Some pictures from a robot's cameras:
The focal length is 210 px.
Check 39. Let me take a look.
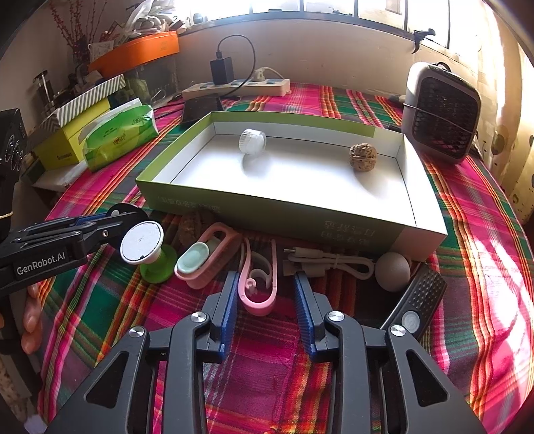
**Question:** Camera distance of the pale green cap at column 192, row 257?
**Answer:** about 11.7 cm

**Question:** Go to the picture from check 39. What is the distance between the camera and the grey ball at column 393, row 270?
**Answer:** about 10.6 cm

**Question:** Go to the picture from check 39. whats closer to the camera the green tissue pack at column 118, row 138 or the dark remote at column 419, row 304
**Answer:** the dark remote

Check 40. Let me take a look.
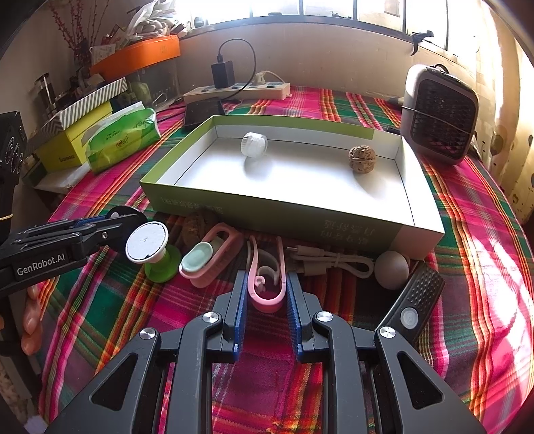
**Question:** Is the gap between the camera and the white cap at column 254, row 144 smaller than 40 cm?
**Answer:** yes

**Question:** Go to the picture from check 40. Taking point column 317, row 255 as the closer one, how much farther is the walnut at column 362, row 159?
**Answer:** about 5.2 cm

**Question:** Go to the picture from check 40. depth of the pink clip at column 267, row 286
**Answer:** about 11.7 cm

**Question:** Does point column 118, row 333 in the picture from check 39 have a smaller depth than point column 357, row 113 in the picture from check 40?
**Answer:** yes

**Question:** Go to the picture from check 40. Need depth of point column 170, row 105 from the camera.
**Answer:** about 46.3 cm

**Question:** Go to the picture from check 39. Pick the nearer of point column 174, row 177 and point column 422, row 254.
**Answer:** point column 422, row 254

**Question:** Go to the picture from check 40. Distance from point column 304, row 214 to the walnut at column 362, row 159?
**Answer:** about 10.2 cm

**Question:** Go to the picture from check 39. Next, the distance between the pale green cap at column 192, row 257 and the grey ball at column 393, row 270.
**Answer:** about 12.1 cm

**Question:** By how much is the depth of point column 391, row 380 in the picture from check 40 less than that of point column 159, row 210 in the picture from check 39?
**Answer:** 13.1 cm

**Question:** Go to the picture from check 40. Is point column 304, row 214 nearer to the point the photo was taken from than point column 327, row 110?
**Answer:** yes

